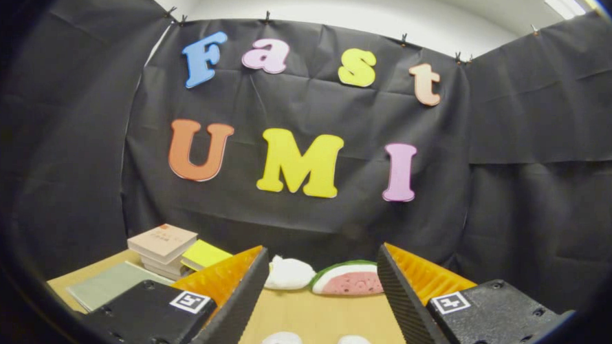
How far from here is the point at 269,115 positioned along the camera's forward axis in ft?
2.946

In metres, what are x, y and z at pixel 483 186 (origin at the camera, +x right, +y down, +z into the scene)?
(0.806, 0.097, 0.776)

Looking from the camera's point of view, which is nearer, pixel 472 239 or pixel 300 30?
pixel 472 239

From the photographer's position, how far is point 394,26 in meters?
0.921

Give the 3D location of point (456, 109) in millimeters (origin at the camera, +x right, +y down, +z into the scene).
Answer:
(763, -359, 897)

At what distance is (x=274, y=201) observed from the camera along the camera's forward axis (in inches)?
34.97

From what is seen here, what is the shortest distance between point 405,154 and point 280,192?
565mm

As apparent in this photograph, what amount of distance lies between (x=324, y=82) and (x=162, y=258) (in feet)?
3.264

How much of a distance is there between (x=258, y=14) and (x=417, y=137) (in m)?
1.164

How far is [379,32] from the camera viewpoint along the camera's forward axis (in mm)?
922

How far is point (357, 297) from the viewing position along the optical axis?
59.8 cm

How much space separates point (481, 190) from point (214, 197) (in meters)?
1.196

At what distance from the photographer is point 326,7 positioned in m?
0.931

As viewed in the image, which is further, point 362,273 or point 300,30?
point 300,30

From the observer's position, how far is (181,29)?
87.8 centimetres

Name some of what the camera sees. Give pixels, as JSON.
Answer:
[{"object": "tabletop", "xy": [307, 324]}]

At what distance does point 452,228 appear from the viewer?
0.867m

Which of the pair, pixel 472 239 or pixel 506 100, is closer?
pixel 506 100
